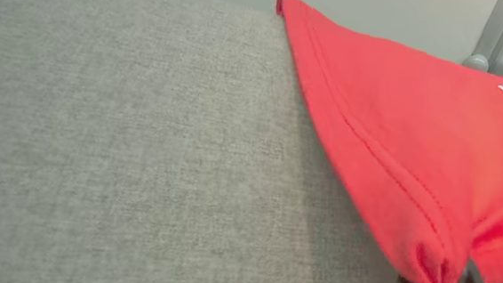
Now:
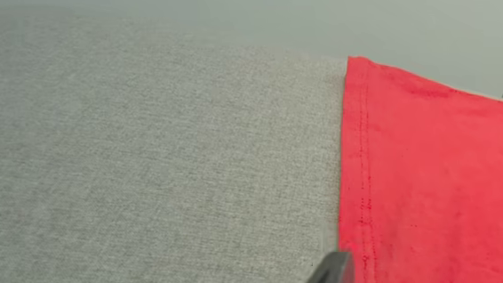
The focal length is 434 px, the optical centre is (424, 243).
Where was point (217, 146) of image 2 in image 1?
out of view
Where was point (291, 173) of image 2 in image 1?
out of view
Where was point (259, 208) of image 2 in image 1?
out of view
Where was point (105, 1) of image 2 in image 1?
out of view
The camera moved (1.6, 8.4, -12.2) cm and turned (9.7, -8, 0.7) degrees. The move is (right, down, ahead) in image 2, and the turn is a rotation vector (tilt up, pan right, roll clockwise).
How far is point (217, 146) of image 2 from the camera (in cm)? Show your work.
Match in image 1: out of view, so can't triangulate
Estimated depth ≈ 23.5 cm
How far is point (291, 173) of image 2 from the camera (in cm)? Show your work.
Match in image 1: out of view, so can't triangulate
Estimated depth ≈ 23.5 cm
